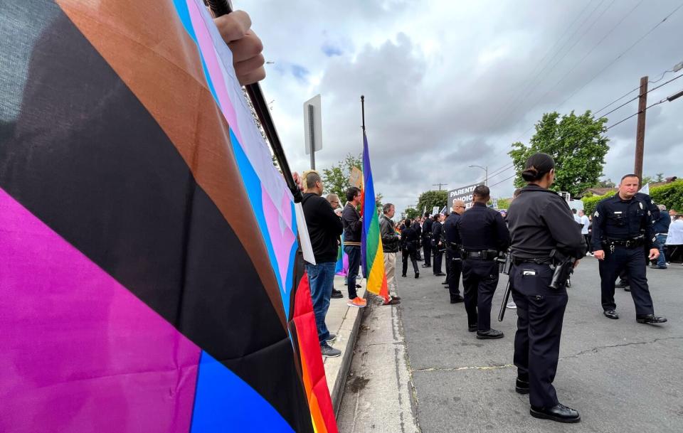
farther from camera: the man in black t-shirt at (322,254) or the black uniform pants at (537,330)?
The man in black t-shirt
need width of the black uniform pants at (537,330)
0.31 m
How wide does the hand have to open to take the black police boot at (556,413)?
0.11 m
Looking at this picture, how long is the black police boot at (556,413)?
0.33 m
